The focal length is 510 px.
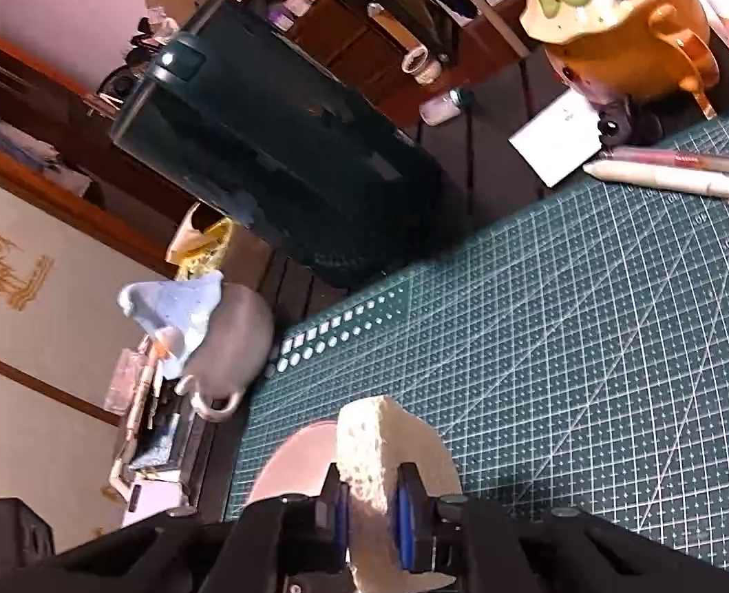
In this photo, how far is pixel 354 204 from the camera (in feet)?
1.048

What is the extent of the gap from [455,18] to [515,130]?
5.463ft

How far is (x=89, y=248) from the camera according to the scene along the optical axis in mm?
1852

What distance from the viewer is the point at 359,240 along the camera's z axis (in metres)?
0.391

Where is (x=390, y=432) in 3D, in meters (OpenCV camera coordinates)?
(0.007, 0.036, 0.132)

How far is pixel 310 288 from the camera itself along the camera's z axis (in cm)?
48.9

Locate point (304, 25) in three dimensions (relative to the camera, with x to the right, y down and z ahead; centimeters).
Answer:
(-22.9, -104.7, 176.9)

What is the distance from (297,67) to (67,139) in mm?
2982

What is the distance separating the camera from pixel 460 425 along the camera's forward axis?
26.4cm

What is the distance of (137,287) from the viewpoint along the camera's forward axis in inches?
16.70

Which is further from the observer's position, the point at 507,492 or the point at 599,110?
the point at 599,110

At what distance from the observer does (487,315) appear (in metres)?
0.290

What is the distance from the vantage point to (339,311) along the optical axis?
420 mm

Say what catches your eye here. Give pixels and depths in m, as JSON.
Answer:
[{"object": "round sponge", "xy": [376, 465], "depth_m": 0.123}]

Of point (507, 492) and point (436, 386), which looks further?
point (436, 386)

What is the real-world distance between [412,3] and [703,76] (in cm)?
175.5

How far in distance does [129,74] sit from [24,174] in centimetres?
80.2

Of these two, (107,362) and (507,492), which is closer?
(507,492)
